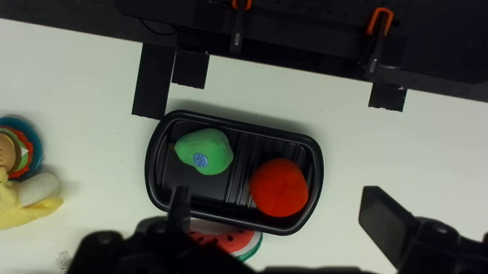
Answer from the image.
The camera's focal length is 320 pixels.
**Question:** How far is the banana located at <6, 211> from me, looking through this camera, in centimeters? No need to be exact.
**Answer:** roughly 46 centimeters

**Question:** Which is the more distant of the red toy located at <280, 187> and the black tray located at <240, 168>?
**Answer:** the black tray

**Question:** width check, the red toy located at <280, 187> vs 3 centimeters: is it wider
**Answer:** yes

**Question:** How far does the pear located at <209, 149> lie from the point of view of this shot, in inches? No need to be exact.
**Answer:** roughly 17 inches

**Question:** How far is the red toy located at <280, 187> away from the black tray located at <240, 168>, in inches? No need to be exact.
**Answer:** roughly 3 inches

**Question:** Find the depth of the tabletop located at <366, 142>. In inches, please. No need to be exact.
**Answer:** roughly 19 inches

